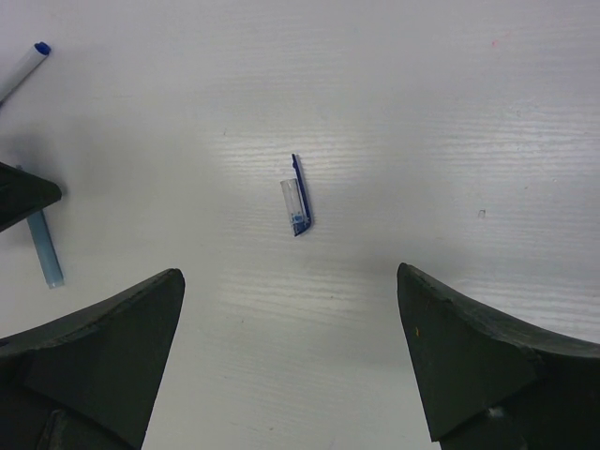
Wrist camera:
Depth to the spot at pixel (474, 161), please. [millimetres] The camera is 200 millimetres from the spot at pixel (474, 161).
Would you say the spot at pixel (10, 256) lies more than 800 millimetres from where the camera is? no
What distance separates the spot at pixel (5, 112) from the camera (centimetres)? Estimated at 30.7 centimetres.
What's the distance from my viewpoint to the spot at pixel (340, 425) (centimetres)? Looks like 24.1 centimetres.
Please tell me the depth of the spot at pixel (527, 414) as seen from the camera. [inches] Its depth is about 2.5 inches.
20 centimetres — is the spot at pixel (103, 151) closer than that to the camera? no
